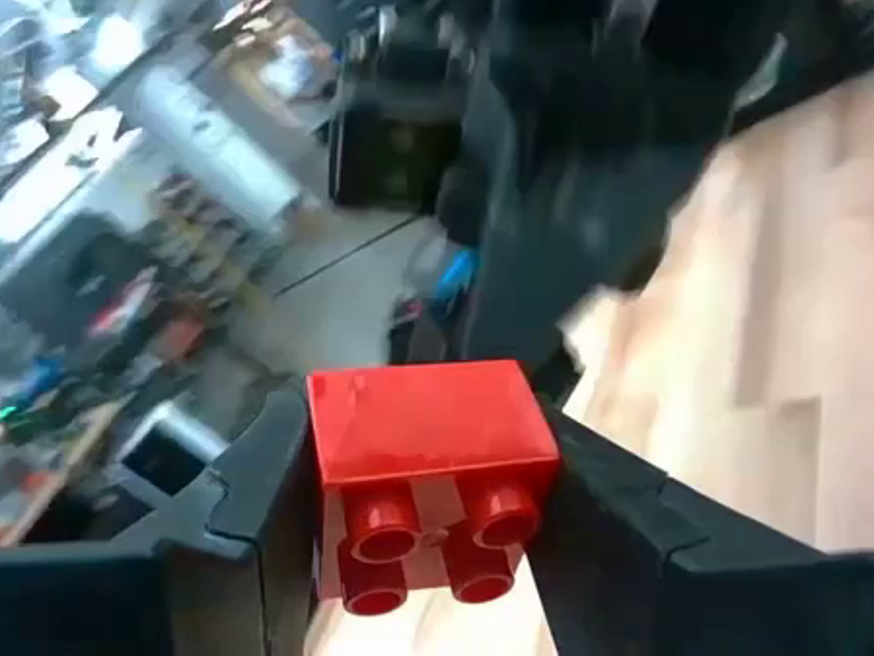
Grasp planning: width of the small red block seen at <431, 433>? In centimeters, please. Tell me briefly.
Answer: The small red block seen at <431, 433> has a width of 3.1 centimeters.
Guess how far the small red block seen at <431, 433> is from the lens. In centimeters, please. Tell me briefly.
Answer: Along the camera's viewing axis, the small red block seen at <431, 433> is 8.4 centimeters out.
